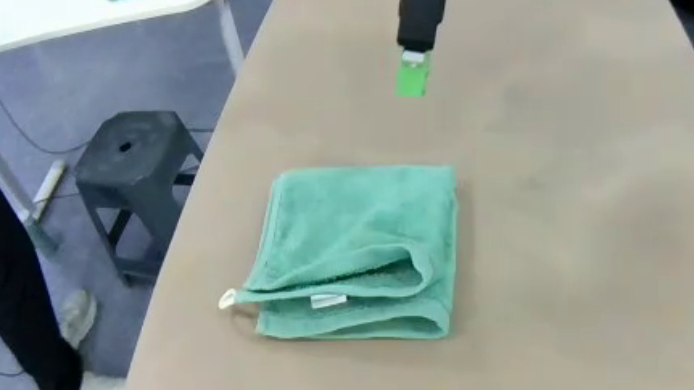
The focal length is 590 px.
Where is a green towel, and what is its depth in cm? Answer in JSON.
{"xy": [356, 247], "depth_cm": 51.6}
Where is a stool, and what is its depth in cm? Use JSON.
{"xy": [128, 170], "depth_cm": 129.9}
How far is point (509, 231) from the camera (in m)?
0.534
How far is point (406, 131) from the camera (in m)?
0.616
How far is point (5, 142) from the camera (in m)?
2.080
